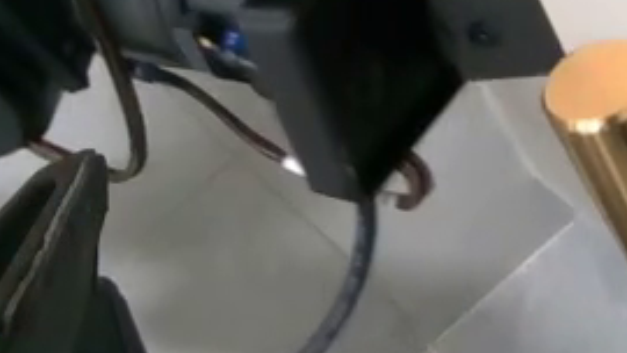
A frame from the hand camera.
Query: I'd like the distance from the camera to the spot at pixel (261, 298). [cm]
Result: 76.1 centimeters
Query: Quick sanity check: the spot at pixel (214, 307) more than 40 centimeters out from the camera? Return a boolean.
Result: true
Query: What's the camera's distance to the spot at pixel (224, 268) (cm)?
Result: 72.4 centimeters
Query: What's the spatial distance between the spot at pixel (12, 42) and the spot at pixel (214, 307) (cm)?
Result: 53.6 centimeters
